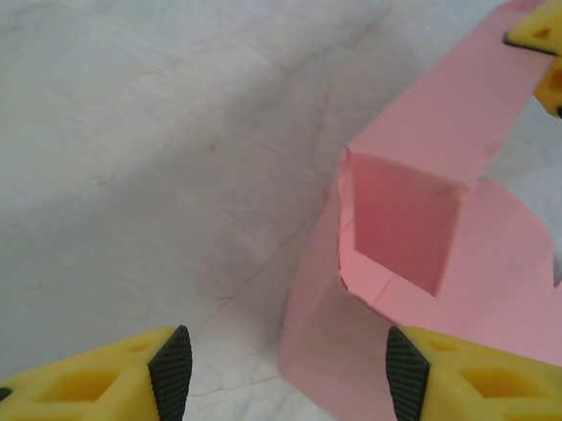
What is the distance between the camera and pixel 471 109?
126 mm

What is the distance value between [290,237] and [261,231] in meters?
0.02

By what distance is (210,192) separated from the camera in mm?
198

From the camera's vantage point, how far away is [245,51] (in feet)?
0.79

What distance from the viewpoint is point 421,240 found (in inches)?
4.44

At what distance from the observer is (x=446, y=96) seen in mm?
133

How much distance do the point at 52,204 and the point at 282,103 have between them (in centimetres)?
14.0

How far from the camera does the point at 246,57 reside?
0.788 feet

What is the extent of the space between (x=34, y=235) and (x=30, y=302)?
1.08 inches

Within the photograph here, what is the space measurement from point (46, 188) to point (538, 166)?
1.219ft

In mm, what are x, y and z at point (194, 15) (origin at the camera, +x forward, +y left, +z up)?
(235, 54, 123)

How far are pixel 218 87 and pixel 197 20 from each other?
0.163ft

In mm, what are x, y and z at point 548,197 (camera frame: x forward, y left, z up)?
(322, -231, 11)

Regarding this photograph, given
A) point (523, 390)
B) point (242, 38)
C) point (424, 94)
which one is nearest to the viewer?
point (523, 390)

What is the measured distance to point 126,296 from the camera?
0.543ft

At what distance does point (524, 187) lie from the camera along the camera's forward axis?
312 millimetres

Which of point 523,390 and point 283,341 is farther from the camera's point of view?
point 283,341

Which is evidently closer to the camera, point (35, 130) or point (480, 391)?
point (480, 391)

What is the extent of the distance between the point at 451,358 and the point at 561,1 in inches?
6.12

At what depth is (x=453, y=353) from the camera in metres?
0.07

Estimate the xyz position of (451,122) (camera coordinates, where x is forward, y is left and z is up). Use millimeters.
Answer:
(121, -55, 28)

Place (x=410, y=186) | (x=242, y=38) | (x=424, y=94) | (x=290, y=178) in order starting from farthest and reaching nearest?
1. (x=242, y=38)
2. (x=290, y=178)
3. (x=424, y=94)
4. (x=410, y=186)

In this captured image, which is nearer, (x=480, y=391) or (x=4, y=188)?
(x=480, y=391)
